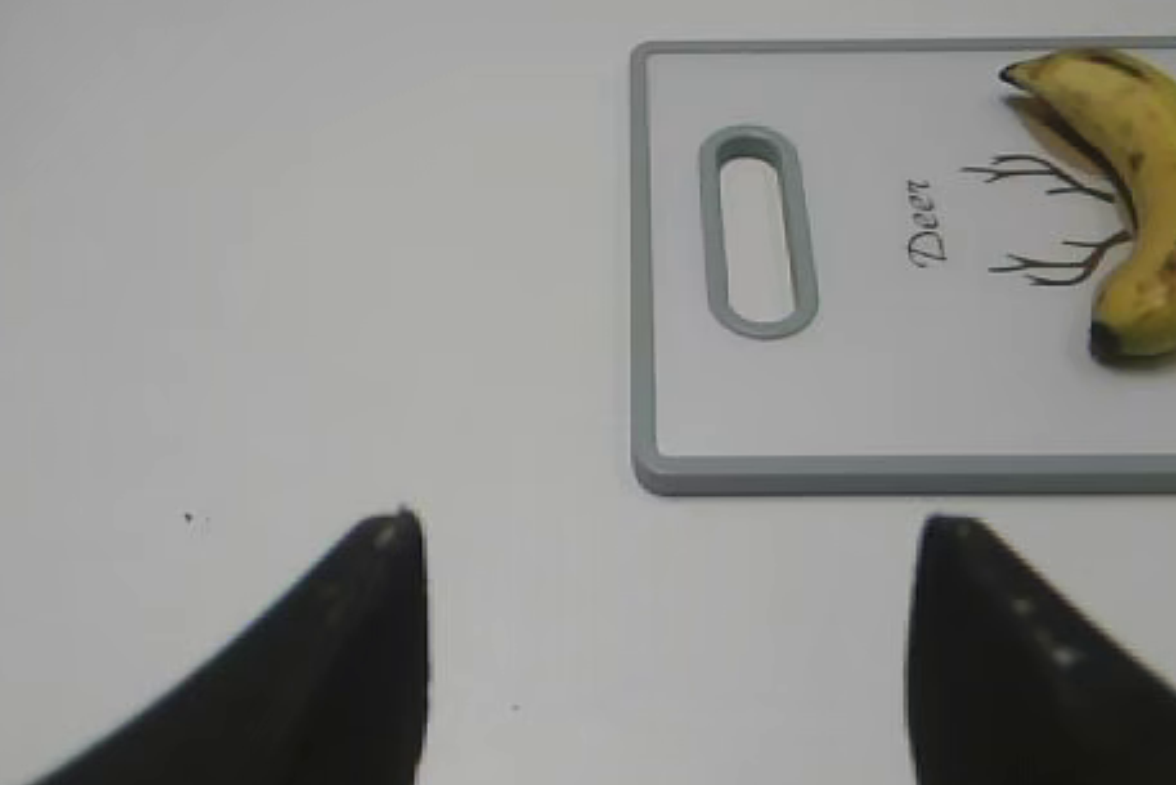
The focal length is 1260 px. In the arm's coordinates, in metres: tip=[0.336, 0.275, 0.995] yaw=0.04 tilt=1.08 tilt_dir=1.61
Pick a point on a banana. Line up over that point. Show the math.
Banana: at (1172, 158)
Going straight down, the gripper lands: below the picture
Gap right in the picture ≈ 0.185 m
Gap up in the picture ≈ 0.276 m
Picture right, in the arm's axes = (cos(yaw), sin(yaw)) = (cos(0.04), sin(0.04)) = (0.999, 0.040)
Picture up, in the arm's axes = (-sin(yaw), cos(yaw)) = (-0.040, 0.999)
Move = gap right × picture right + gap up × picture up = 0.185 × (0.999, 0.040) + 0.276 × (-0.040, 0.999) = (0.174, 0.283) m
New position = tip + move = (0.336, 0.275) + (0.174, 0.283) = (0.510, 0.558) m
Distance to move = √(0.174² + 0.283²) = 0.332 m
Lined up already (within 0.02 m)? 0.332 ≥ 0.02, so no
